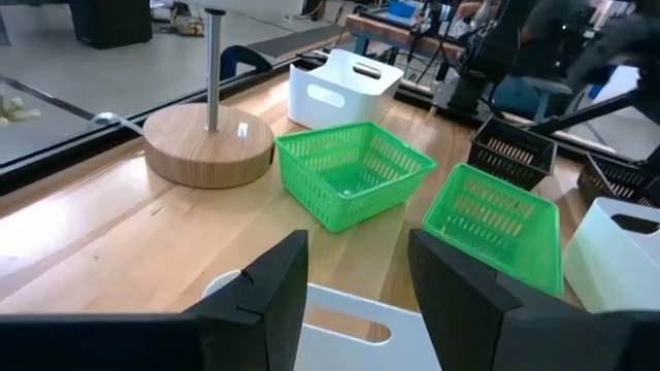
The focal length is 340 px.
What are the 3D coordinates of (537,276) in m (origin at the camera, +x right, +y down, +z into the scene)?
(0.181, 0.078, 0.291)

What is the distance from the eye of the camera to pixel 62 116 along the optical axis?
6.543ft

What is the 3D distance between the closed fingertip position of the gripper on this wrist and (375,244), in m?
0.232

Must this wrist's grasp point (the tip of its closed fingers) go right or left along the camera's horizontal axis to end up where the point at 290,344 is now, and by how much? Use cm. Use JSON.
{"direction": "left", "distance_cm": 2.0}

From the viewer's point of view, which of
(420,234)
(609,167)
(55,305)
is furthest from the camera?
(609,167)

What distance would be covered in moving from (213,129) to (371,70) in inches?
13.23

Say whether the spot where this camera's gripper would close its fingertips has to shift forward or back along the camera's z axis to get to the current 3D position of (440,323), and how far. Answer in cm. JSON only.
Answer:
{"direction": "back", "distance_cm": 2.7}

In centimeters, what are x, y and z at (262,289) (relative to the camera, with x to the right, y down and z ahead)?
(-1.4, 2.0, 6.6)

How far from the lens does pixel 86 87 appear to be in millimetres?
2359

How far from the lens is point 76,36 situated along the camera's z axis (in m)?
3.025

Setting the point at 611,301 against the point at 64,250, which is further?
the point at 611,301

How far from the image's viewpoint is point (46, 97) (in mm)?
2128

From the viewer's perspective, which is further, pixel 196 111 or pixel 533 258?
pixel 196 111

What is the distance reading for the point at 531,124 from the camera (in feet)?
2.163

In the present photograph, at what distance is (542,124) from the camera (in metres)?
0.643

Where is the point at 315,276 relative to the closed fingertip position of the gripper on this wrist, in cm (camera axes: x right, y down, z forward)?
(-2.5, 5.7, 17.8)

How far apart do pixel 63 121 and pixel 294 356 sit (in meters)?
2.498

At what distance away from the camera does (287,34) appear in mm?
4166

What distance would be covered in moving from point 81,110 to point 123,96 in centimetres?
33.5

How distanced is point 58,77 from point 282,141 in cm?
290.2

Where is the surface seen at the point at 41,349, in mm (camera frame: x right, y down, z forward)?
(-31, 17, 35)

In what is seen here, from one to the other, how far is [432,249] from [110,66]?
337.4cm

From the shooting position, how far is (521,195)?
1.219 ft

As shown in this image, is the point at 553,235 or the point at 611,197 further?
the point at 611,197

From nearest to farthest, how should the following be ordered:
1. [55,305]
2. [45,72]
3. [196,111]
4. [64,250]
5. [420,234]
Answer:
[420,234] → [55,305] → [64,250] → [196,111] → [45,72]

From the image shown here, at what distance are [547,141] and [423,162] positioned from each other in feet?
0.981

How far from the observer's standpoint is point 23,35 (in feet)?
9.274
